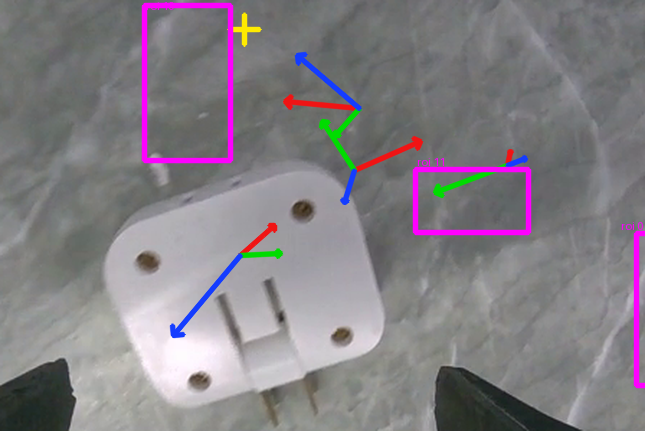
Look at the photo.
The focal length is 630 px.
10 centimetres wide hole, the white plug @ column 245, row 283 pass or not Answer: Yes.
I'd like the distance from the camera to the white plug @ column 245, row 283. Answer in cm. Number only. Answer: 15.8
